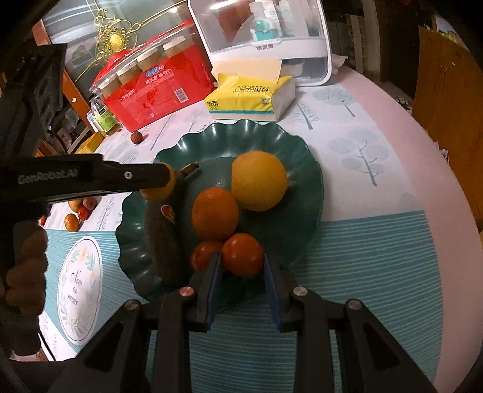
Is the yellow round fruit near (259, 175) over 3 centimetres across?

yes

In the frame, which way do you look from the tomato near (242, 253) to find the yellow round fruit near (259, 175): down or up?

up

